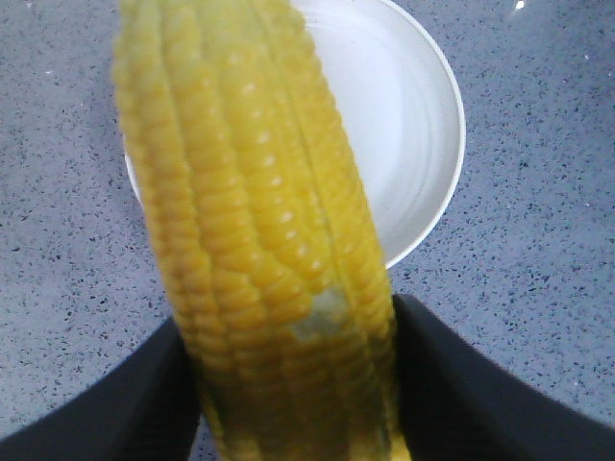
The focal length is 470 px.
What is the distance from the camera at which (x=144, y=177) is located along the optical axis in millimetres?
87

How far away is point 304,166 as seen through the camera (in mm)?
85

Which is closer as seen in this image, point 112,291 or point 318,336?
point 318,336

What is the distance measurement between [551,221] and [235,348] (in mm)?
256

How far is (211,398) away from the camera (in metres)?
0.08

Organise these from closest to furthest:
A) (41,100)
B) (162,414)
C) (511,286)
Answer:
(162,414) → (511,286) → (41,100)

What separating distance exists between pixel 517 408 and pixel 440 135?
228 millimetres

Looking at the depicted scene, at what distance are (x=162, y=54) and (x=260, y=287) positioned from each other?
44 mm

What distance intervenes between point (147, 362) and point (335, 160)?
0.05 m

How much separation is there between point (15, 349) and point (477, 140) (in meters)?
0.30

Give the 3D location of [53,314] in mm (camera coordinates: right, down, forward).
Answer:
(-142, 61, 280)

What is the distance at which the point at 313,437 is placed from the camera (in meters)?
0.09

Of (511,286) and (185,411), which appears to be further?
(511,286)

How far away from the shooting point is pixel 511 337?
27.1cm

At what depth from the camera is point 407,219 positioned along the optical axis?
270 millimetres

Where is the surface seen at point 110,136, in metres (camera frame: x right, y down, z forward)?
(-0.118, -0.047, 0.302)

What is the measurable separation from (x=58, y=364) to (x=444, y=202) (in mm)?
237

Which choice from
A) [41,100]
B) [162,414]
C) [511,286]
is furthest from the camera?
[41,100]

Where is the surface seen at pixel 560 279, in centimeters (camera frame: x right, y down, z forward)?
(15.3, 4.0, 27.7)

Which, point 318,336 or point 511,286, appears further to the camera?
point 511,286

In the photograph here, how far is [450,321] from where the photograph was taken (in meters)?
0.27

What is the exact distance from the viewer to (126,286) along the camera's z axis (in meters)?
0.28

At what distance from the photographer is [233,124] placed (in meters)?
0.08
